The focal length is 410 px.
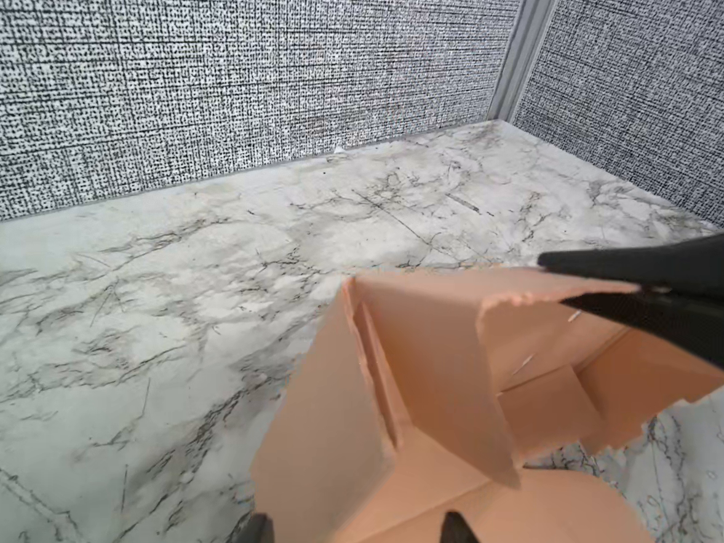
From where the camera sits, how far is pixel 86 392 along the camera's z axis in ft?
0.709

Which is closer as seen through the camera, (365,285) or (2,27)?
(365,285)

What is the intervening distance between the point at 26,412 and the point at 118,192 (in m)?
0.240

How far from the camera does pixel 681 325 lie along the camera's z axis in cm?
9.5

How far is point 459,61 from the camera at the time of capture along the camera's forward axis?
2.120 ft

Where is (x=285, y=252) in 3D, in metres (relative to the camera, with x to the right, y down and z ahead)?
(-0.063, -0.013, 0.340)

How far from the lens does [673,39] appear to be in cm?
57.9

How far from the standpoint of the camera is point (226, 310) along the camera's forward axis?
0.279m

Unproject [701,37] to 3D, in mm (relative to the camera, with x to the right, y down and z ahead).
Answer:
(433, -278, 558)

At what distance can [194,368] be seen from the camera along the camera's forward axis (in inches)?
9.44

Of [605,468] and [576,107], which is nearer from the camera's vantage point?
[605,468]

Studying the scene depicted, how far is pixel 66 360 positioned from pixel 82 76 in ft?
0.757

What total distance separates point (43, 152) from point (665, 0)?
740mm

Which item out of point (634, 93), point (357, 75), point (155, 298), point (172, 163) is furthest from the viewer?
point (634, 93)

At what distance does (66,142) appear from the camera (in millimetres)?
349

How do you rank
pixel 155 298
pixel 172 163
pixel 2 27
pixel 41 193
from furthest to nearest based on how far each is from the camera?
pixel 172 163, pixel 41 193, pixel 2 27, pixel 155 298

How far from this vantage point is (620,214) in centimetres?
50.7

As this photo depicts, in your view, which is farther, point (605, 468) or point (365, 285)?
point (605, 468)

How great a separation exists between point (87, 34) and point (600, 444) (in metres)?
0.448

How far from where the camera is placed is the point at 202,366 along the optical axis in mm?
242

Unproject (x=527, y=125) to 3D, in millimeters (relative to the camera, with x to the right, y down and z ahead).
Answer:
(290, -237, 750)

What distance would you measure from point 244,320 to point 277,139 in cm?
27.3

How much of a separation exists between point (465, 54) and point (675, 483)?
0.585 meters
